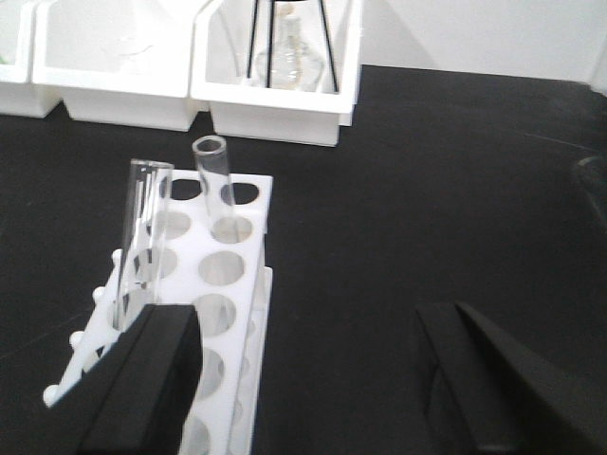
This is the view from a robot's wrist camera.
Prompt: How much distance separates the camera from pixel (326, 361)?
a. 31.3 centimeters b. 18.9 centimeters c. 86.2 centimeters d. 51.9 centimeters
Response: a

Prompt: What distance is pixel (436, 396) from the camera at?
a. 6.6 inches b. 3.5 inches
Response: b

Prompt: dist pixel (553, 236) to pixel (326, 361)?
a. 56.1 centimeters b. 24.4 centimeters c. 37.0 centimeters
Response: b

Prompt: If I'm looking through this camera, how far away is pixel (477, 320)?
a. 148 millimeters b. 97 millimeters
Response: b

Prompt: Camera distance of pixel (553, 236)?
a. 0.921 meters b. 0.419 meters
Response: b

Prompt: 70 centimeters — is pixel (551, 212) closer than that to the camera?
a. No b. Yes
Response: b

